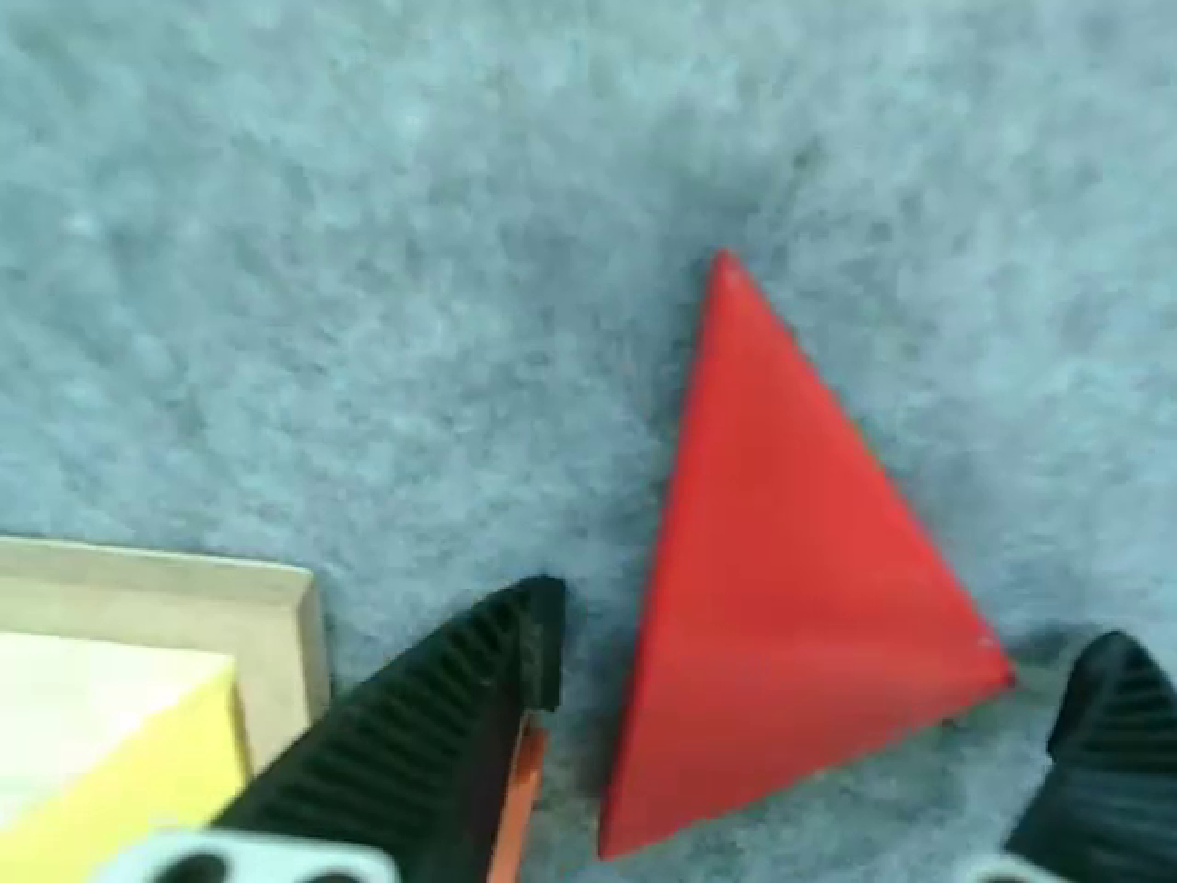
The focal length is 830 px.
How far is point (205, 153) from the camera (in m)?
0.088
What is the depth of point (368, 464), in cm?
10.4
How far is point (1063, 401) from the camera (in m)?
0.096
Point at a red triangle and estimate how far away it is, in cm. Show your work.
Location: (811, 633)
Endpoints: (657, 553), (981, 619)
Apparent span = √((981 - 657)² + (619 - 553)²) = 331 px
Actual span ≈ 4.1 cm
Depth = focal length × actual span / apparent span = 830 × 4.1 / 331 = 10.3 cm
